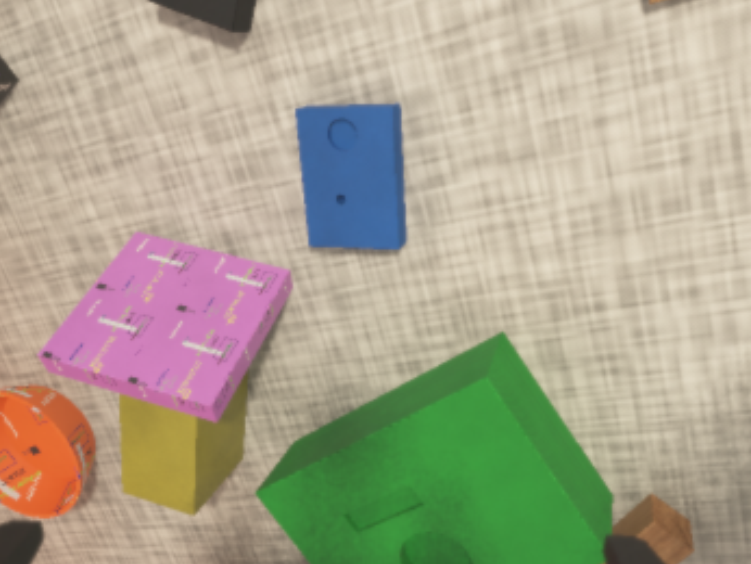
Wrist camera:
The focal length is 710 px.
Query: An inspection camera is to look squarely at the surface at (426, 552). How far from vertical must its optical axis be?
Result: 0°.
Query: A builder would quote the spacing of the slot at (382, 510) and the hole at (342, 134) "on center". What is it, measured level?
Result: 0.205 meters.
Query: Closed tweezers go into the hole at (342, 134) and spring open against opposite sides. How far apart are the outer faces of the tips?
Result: 0.017 meters.
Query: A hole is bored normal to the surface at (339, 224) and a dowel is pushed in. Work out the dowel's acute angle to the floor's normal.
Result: 0°.
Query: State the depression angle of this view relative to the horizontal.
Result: 63°.
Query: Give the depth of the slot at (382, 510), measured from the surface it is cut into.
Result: 0.004 meters.
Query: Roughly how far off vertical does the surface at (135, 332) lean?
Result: 26°.
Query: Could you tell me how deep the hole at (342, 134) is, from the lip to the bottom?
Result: 0.004 meters.
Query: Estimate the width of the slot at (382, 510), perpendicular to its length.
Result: 0.014 meters.
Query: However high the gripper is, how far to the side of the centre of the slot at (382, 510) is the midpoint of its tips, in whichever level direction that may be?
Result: 0.197 meters.
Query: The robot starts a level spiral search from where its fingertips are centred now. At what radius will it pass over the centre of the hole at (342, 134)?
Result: 0.099 meters.
